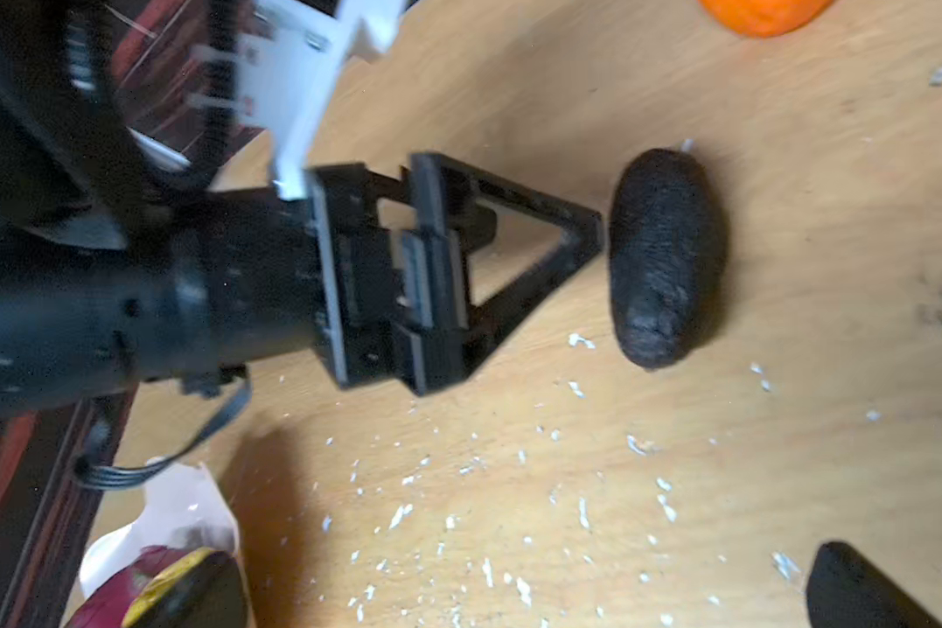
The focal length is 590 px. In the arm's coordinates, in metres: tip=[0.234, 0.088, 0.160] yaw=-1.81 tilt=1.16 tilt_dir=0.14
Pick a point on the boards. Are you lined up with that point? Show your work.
Boards: at (484, 544)
Going straight down, the gripper lands at: (830, 619)
Offset right in the picture ≈ -0.156 m
Offset up in the picture ≈ 0.032 m
Picture right, in the arm's axes = (cos(yaw), sin(yaw)) = (cos(-1.81), sin(-1.81)) = (-0.237, -0.972)
Picture up, in the arm's axes = (-sin(yaw), cos(yaw)) = (0.972, -0.237)
Move = offset right × picture right + offset up × picture up = -0.156 × (-0.237, -0.972) + 0.032 × (0.972, -0.237) = (0.068, 0.144) m
Goal = tip + move = (0.234, 0.088) + (0.068, 0.144) = (0.302, 0.232) m
Distance to move = √(0.068² + 0.144²) = 0.159 m
Lined up (within 0.02 m)? 0.159 ≥ 0.02, so no
